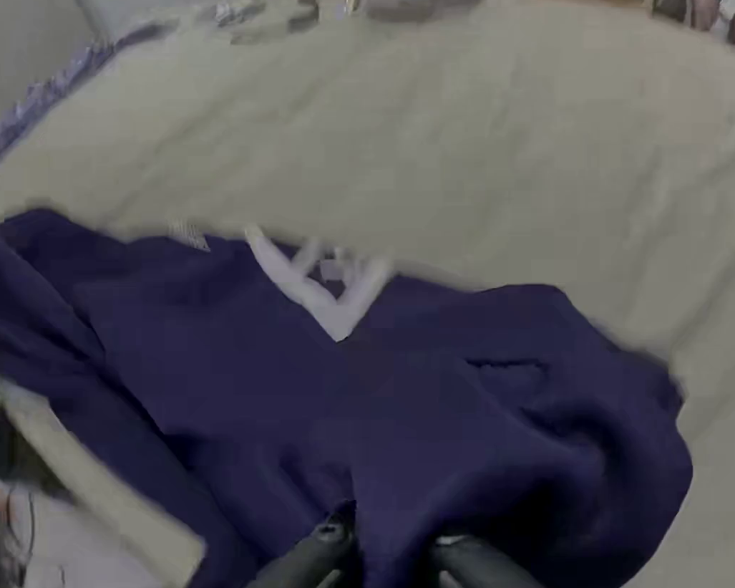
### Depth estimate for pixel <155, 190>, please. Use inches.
approx. 13.7 in

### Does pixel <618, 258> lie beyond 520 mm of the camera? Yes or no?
no

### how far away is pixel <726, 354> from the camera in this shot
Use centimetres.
approx. 18.4 cm

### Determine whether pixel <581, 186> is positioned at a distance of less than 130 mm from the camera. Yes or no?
no

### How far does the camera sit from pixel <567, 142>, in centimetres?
approx. 30.5 cm

